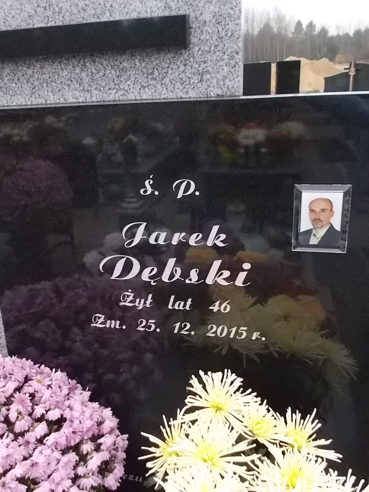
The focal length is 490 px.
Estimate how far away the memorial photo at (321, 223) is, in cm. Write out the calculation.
Edges: (321, 184), (321, 252)
True span ≈ 17.3 cm
Span in the image = 252 - 184 = 68 px
Distance = focal length · true span / span in the image = 490 · 17.3 / 68 = 124.7 cm
